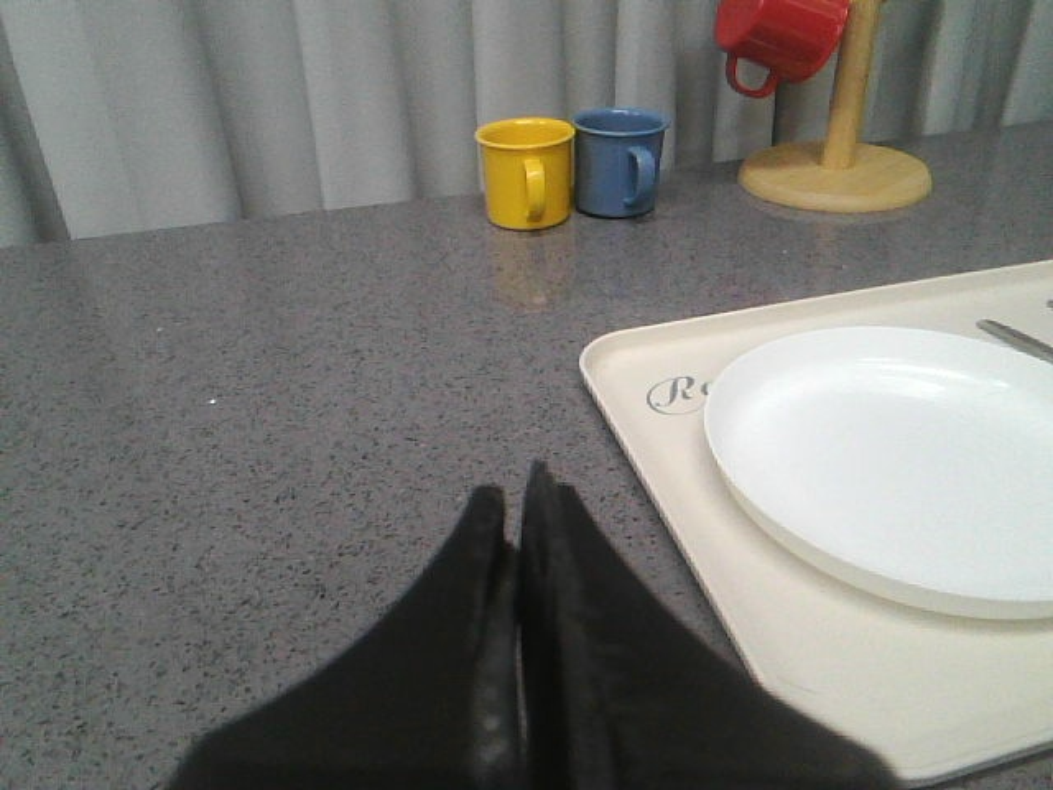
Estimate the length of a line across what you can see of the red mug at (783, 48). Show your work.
True size ≈ 7.9 cm
Endpoints: (721, 48), (834, 48)
Size in pixels = 834 - 721 = 113 px
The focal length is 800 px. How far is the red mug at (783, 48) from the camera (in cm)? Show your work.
Distance from the camera = focal length · true size / size in pixels = 800 · 7.9 / 113 = 55.9 cm
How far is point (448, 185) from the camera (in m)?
0.70
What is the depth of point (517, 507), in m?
0.34
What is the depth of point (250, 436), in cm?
40.0
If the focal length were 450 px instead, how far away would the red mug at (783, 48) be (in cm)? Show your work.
Distance from the camera = focal length · true size / size in pixels = 450 · 7.9 / 113 = 31.5 cm
